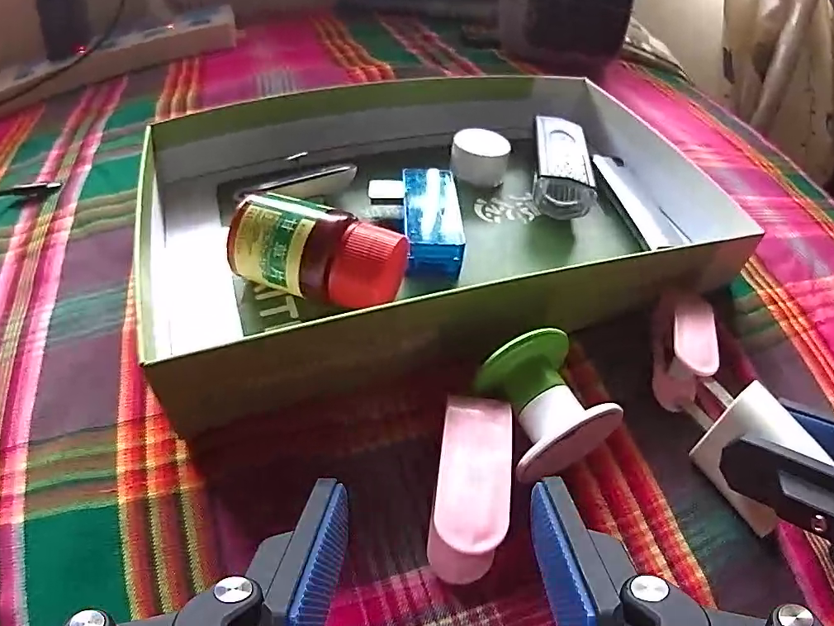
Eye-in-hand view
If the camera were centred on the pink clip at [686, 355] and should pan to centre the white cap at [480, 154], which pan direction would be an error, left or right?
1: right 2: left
1

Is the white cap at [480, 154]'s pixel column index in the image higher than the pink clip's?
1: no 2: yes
1

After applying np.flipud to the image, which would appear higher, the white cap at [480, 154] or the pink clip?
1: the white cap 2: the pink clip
2

